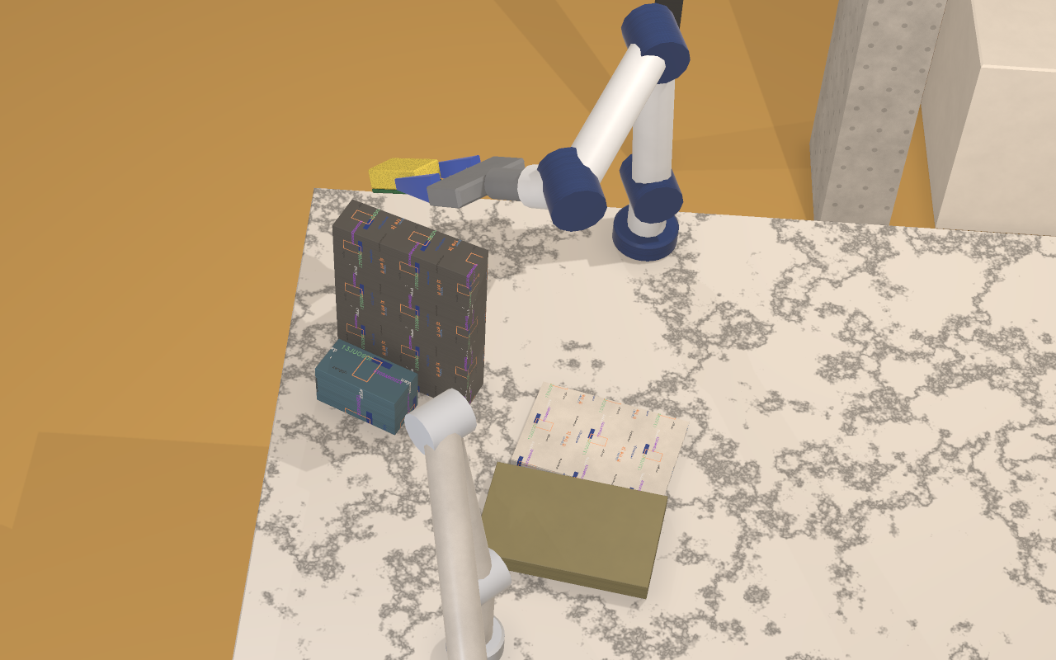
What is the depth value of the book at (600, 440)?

2.8 metres

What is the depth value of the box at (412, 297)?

2.7 metres

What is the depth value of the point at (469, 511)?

2.2 metres

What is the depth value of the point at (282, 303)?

3.8 metres

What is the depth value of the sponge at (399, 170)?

2.8 metres

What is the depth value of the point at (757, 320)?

2.9 metres

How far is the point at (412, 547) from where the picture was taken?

2.6 metres

